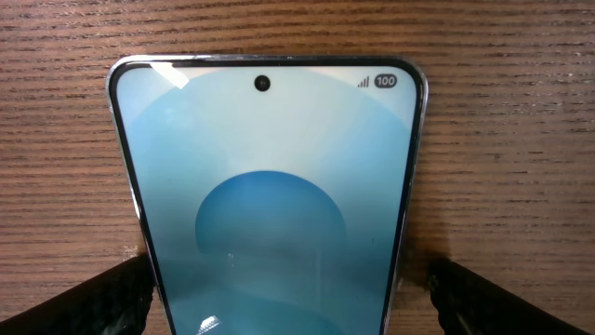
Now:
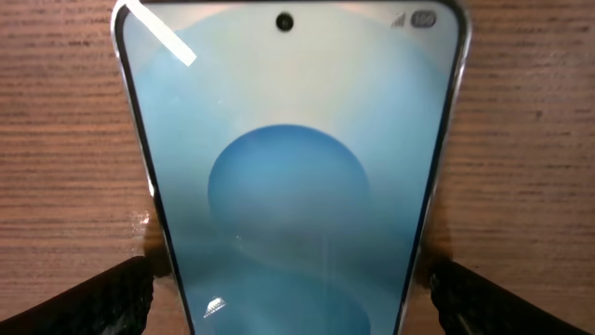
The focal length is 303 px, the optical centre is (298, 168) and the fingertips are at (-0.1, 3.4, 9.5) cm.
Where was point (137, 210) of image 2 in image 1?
[127, 245]
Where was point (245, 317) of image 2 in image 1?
out of view
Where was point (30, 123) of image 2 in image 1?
[27, 166]
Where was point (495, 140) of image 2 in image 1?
[460, 178]
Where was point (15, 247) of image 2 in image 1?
[8, 282]
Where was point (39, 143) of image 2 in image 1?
[35, 185]
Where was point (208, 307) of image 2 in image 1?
[201, 326]
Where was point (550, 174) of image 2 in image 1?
[513, 208]
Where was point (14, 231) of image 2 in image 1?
[7, 266]
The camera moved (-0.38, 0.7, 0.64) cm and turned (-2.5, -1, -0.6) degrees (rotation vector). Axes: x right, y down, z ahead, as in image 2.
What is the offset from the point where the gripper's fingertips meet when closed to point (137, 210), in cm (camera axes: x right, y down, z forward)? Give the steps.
Same point in image 1: (127, 245)
Lens distortion: small
Corrected for the turn = (127, 245) rotated by (2.5, 1, 0.6) degrees = (135, 229)
Disparity in y = 229 − 210 = 19 px
Pixels from centre = 229 − 168 = 61 px
Depth = (focal length × move down − pixels from centre × move ahead) ÷ disparity = (303 × 0.7 − 61 × 0.64) ÷ 19 = (212.1 − 39.04) ÷ 19 = 173.06 ÷ 19 = 9.1 cm
Right of the camera = (x − centre x) × depth ÷ focal length = (137 − 298) × 9.1 ÷ 303 = -4.8 cm
Down from the camera = (y − centre y) × depth ÷ focal length = (210 − 168) × 9.1 ÷ 303 = 1.3 cm
From the fingertips = (right, down, depth) − fingertips = (-4.8, 1.3, 9.1) − (-0.1, 3.4, 9.5) = (-4.7, -2.1, -0.4) cm
Is that point where the fingertips would close? no
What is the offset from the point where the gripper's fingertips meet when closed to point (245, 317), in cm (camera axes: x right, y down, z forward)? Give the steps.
Same point in image 1: out of view, so can't triangulate
Depth ≈ 9.7 cm
Right of the camera = (x − centre x) × depth ÷ focal length = (245 − 298) × 9.7 ÷ 303 = -1.7 cm
Down from the camera = (y − centre y) × depth ÷ focal length = (317 − 168) × 9.7 ÷ 303 = 4.8 cm
From the fingertips = (right, down, depth) − fingertips = (-1.7, 4.8, 9.7) − (-0.1, 3.4, 9.5) = (-1.6, 1.4, 0.2) cm
Is that point where the fingertips would close? maybe
